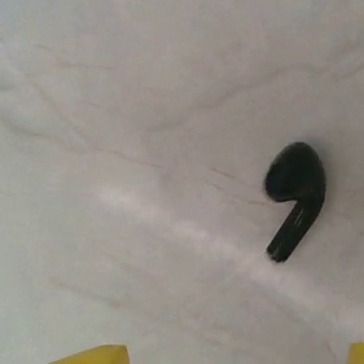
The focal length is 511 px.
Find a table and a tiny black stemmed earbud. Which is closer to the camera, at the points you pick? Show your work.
Table: pixel (16, 61), depth: about 15.3 cm
Tiny black stemmed earbud: pixel (296, 197), depth: about 12.3 cm
Compare the depths: 12.3 < 15.3
Answer: tiny black stemmed earbud
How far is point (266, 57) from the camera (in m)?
0.125
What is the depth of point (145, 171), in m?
0.145
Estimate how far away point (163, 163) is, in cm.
14.3
